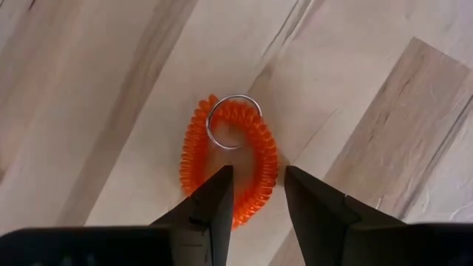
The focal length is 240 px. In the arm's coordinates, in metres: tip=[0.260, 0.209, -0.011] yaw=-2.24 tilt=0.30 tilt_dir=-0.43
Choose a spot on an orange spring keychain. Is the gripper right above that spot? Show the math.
Orange spring keychain: pixel (230, 159)
Spot straight below the gripper: (262, 174)
Gap right in the picture ≈ -0.015 m
Gap up in the picture ≈ 0.007 m
Picture right, in the arm's axes = (cos(yaw), sin(yaw)) = (cos(-2.24), sin(-2.24)) = (-0.620, -0.784)
Picture up, in the arm's axes = (-sin(yaw), cos(yaw)) = (0.784, -0.620)
Move = gap right * picture right + gap up * picture up = -0.015 * (-0.620, -0.784) + 0.007 * (0.784, -0.620) = (0.015, 0.007) m
Target = tip + move = (0.260, 0.209) + (0.015, 0.007) = (0.275, 0.216) m
Length of the move = sqrt(0.015^2 + 0.007^2) = 0.017 m
Lined up (within 0.02 m)? 0.017 < 0.02, so yes
